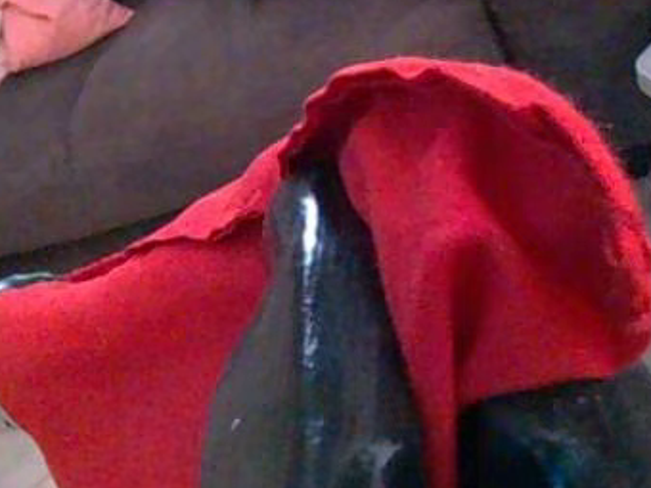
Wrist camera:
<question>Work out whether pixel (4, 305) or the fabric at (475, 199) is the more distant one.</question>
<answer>Of pixel (4, 305) and the fabric at (475, 199), the one farther from the camera is pixel (4, 305).</answer>
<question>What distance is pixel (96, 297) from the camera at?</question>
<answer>From the lens, pixel (96, 297) is about 134 mm away.</answer>
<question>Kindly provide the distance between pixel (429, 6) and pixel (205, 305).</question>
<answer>The distance from pixel (429, 6) to pixel (205, 305) is 931 mm.</answer>
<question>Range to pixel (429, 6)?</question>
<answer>Looking through the camera, pixel (429, 6) is about 981 mm away.</answer>
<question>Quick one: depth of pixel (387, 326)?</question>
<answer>The depth of pixel (387, 326) is 61 mm.</answer>
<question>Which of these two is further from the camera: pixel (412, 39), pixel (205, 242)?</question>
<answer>Of pixel (412, 39) and pixel (205, 242), the one farther from the camera is pixel (412, 39).</answer>
